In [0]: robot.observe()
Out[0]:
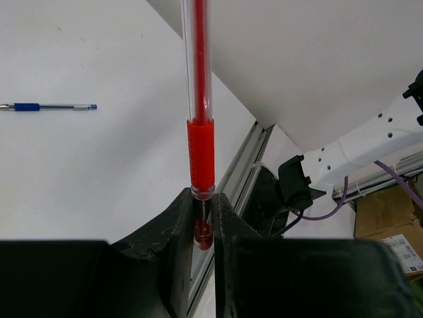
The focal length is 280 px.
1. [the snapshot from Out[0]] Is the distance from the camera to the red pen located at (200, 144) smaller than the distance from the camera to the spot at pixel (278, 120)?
Yes.
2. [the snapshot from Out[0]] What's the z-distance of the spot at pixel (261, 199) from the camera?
579 mm.
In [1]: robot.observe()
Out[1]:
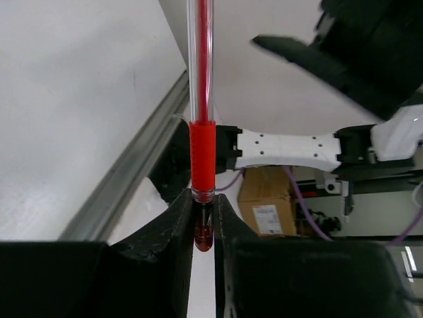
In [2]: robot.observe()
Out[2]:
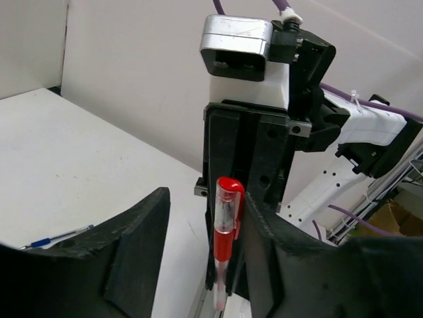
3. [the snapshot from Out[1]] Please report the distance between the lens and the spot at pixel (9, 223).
293 mm.
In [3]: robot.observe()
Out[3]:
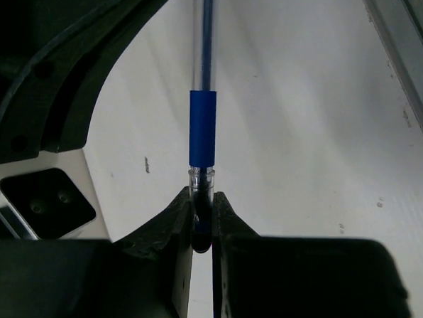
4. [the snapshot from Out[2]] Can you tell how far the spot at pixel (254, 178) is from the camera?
199 mm.
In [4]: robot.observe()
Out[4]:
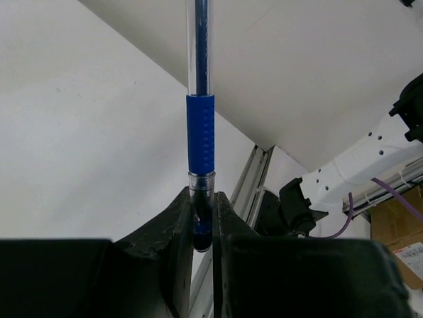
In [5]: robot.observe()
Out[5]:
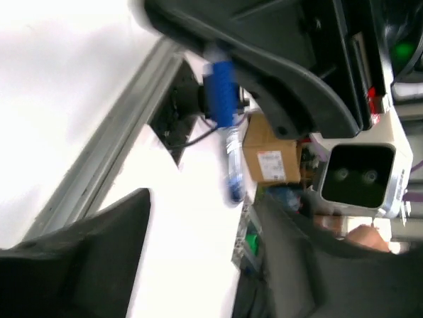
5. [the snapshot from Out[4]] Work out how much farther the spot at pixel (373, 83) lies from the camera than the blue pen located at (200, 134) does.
534 mm.
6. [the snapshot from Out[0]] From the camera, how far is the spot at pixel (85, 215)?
367 mm.
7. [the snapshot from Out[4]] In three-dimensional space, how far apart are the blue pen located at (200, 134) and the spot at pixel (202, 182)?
20 mm.
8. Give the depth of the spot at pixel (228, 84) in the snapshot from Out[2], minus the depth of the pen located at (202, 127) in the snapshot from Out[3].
100 mm.
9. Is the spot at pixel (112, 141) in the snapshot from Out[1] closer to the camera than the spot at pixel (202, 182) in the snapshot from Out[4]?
No.
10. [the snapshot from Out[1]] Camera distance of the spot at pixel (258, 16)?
657 mm.
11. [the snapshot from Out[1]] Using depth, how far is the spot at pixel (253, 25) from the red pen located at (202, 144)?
651 mm.
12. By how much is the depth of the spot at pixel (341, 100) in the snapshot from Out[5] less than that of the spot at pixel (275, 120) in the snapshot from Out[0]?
667 mm.
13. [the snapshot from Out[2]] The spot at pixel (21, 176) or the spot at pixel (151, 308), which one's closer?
The spot at pixel (151, 308).
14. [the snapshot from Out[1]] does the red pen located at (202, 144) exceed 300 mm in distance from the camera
No.
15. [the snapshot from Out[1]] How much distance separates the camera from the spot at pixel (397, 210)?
3478 mm.
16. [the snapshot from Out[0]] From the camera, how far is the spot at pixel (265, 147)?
715 mm.
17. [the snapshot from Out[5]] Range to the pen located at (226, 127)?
130 mm.
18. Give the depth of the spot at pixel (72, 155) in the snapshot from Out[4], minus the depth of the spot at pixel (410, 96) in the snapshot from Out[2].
-198 mm.
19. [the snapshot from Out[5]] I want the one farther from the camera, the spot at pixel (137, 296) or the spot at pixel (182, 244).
The spot at pixel (182, 244).
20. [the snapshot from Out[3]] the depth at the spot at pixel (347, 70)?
213 mm.
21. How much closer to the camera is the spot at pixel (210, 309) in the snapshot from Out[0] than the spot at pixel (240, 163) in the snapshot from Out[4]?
284 mm.
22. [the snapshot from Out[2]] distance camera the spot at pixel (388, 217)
813 mm.
